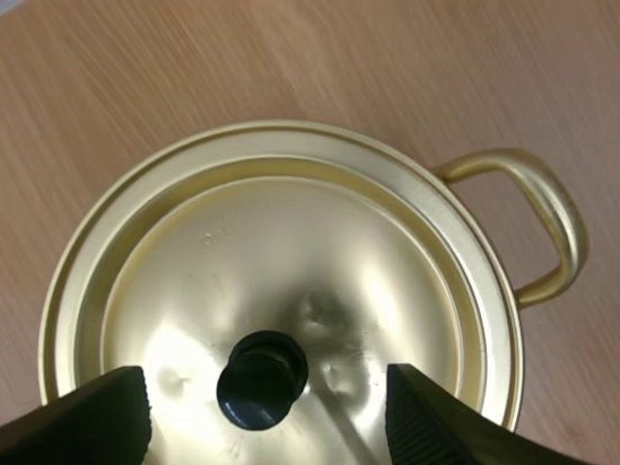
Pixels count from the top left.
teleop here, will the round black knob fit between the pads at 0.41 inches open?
No.
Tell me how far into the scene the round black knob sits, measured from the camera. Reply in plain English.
The round black knob is at a depth of 4.9 inches.
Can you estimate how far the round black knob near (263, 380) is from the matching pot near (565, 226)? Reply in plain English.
Straight-line distance, the matching pot to the round black knob: 3.9 inches.
